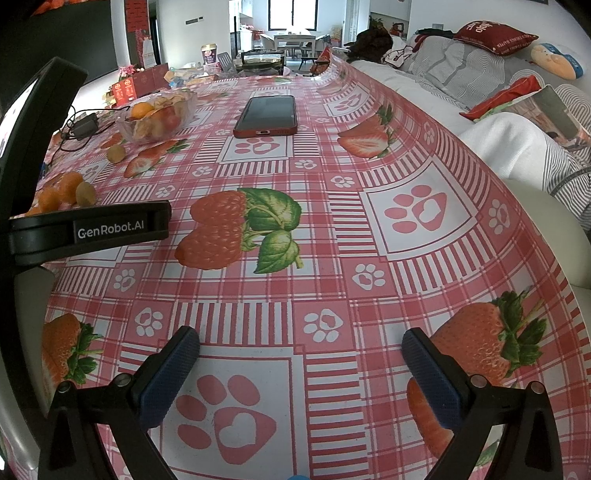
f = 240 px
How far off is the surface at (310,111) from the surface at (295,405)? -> Roughly 0.353m.
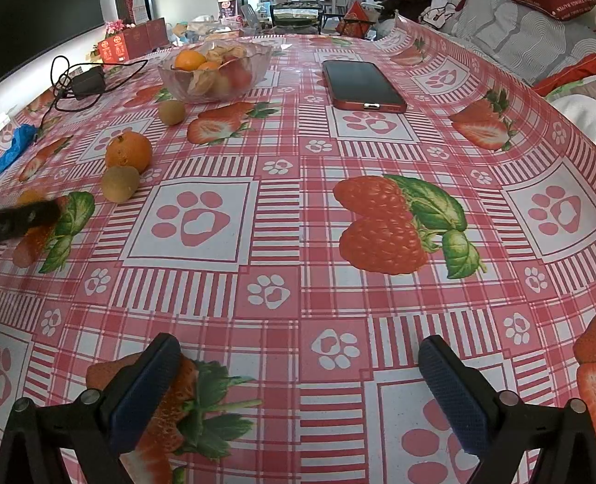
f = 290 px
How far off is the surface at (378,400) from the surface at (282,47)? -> Roughly 0.540m.
